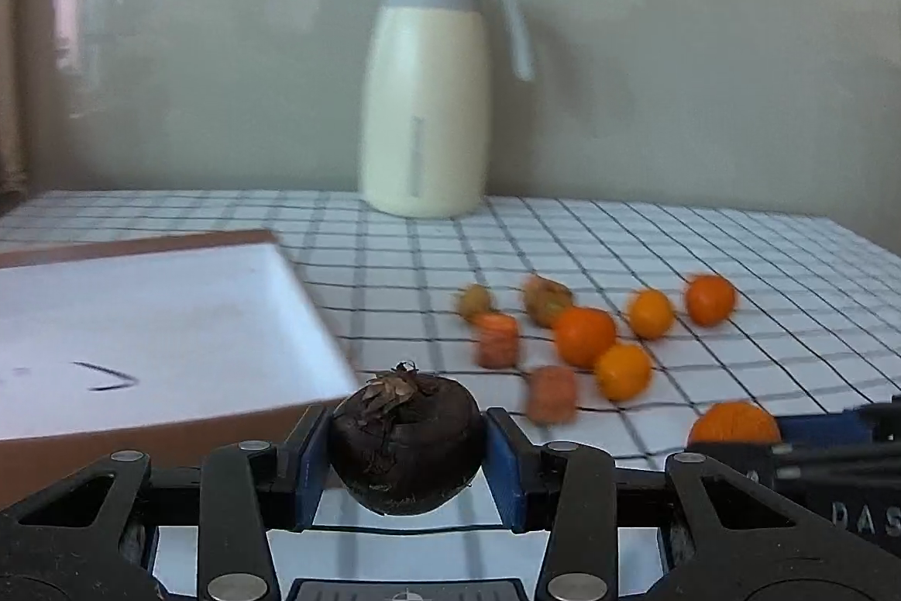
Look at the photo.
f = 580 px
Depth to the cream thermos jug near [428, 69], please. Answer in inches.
Depth: 21.5 inches.
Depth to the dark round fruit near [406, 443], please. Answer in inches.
Depth: 5.0 inches.
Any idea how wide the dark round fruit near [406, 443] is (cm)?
Close to 3.7 centimeters.
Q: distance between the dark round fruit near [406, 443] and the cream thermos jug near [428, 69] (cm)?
Looks like 48.6 centimeters.
